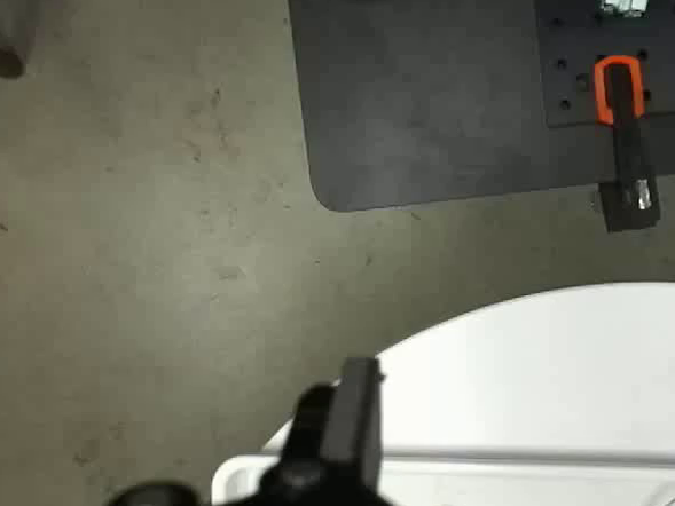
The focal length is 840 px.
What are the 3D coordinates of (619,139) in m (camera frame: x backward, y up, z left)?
(-0.530, 0.074, -0.182)

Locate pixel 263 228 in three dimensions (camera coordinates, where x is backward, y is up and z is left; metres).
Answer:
(-1.571, 0.044, 0.132)

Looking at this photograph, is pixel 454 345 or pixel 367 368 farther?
pixel 454 345

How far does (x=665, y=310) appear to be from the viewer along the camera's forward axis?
0.694 metres

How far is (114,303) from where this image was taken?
64.45 inches

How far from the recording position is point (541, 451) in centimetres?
72.2

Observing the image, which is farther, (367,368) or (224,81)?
(224,81)

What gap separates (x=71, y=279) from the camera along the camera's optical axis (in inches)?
64.93

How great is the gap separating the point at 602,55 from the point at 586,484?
0.379m

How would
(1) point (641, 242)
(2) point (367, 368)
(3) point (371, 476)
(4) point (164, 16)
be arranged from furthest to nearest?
1. (4) point (164, 16)
2. (1) point (641, 242)
3. (2) point (367, 368)
4. (3) point (371, 476)

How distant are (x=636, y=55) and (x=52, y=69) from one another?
1315 millimetres

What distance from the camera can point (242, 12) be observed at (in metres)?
1.554

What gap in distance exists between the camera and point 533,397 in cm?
72.2

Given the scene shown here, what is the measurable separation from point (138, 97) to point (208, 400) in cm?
56.9

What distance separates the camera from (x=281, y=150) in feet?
5.103

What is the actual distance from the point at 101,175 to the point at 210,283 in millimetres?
279

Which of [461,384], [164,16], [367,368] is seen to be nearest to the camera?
[367,368]

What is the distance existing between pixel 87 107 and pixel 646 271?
1053mm

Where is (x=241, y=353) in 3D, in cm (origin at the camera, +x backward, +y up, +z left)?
(-159.4, -18.8, 17.5)

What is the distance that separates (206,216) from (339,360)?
1.173 feet

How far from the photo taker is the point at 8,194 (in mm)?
1661

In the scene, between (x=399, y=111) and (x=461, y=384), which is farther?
(x=461, y=384)

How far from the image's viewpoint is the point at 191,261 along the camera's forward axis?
1601mm
